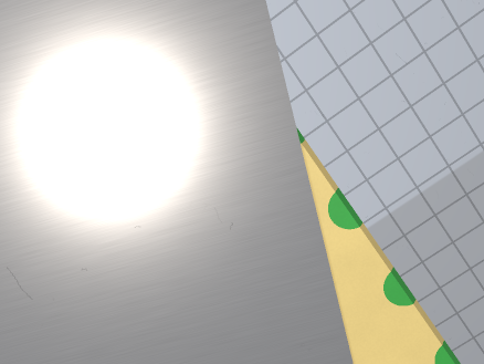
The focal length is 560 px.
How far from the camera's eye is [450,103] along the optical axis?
34.73 inches

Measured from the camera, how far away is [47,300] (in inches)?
8.05

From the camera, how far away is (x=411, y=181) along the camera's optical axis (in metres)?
0.907

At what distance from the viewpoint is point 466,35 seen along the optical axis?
2.822ft

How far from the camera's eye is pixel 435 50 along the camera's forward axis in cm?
86.1

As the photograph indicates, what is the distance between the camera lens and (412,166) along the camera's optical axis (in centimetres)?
90.1

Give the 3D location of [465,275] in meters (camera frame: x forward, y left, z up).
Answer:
(0.953, -0.371, -0.157)

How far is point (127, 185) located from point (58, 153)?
26 mm

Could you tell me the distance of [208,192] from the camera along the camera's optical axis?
0.200 m

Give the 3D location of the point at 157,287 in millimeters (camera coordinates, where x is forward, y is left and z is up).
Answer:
(207, 32, -39)

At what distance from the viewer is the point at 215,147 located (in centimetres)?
19.6

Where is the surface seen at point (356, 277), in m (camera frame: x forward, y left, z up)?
(0.212, -0.043, -0.036)

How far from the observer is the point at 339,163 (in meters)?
0.891
